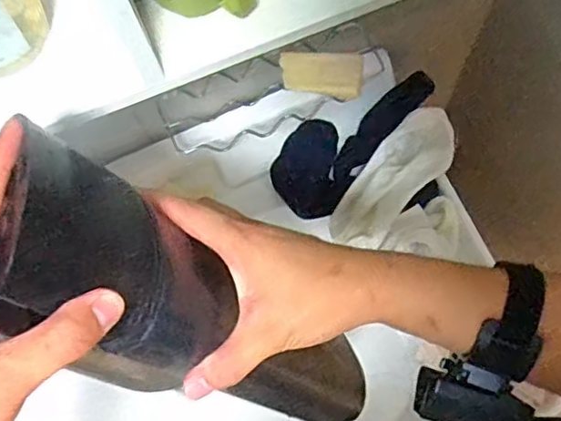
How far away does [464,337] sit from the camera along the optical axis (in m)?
0.358

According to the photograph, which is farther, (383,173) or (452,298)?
(383,173)

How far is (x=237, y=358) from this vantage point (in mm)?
352

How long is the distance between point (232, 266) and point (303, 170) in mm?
399

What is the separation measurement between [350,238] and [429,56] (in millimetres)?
302

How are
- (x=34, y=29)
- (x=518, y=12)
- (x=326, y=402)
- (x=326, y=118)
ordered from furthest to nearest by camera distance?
(x=326, y=118), (x=518, y=12), (x=326, y=402), (x=34, y=29)

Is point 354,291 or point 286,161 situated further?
point 286,161

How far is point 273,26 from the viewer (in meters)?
0.433

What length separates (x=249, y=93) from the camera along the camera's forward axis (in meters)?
0.665

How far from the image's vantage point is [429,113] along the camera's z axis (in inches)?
27.46

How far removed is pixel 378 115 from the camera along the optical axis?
2.442 ft

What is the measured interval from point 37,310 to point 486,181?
2.193 ft

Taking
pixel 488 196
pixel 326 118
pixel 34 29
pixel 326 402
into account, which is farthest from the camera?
pixel 488 196

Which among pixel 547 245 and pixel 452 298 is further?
pixel 547 245

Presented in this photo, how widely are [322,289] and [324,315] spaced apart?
0.051ft

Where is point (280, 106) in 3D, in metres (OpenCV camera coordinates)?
(0.001, -0.128, 0.740)

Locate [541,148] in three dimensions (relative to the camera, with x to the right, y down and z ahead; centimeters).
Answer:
(32.5, -7.8, 74.0)

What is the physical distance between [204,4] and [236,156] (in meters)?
0.344

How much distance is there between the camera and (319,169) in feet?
2.503

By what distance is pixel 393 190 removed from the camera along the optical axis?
0.684 meters

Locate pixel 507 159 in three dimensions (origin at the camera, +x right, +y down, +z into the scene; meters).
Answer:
(0.303, -0.069, 0.795)

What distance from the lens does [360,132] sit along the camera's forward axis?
757 mm

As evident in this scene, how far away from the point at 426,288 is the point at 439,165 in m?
0.365
